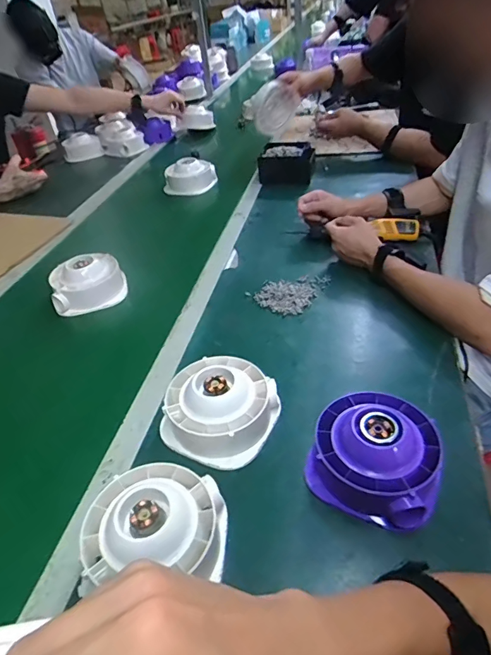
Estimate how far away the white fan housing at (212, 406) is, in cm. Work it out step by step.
Edges: (162, 411), (280, 411)
Real size ≈ 14.9 cm
Apparent size = 280 - 162 = 118 px
Focal length ≈ 430 px
Distance = focal length · real size / apparent size = 430 · 14.9 / 118 = 54.3 cm
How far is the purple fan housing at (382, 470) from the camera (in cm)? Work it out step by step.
Edges: (304, 469), (442, 468)
Real size ≈ 15.1 cm
Apparent size = √((442 - 304)² + (469 - 468)²) = 138 px
Distance = focal length · real size / apparent size = 430 · 15.1 / 138 = 47.1 cm
